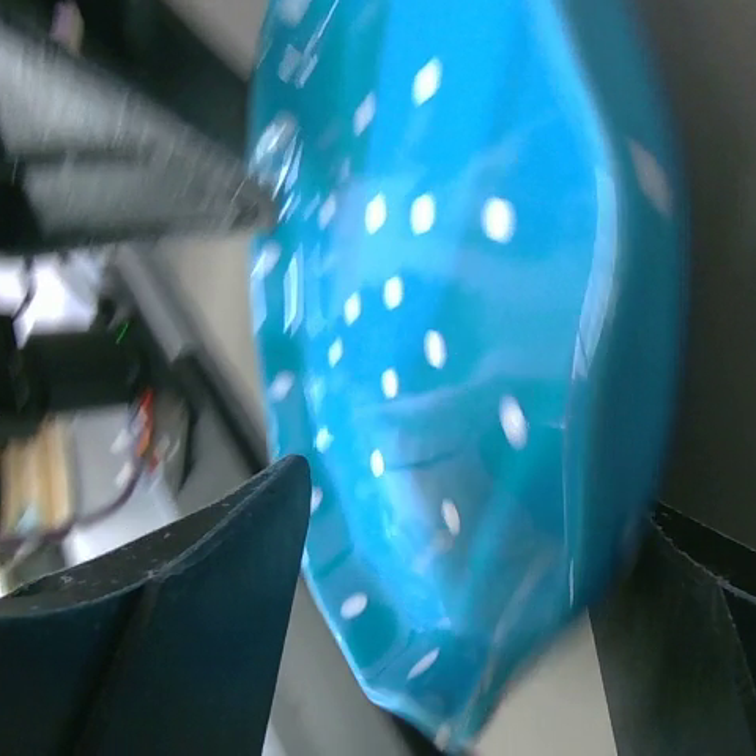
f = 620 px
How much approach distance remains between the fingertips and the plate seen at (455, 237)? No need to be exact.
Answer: roughly 44mm
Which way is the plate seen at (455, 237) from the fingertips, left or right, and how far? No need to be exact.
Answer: right: 4mm
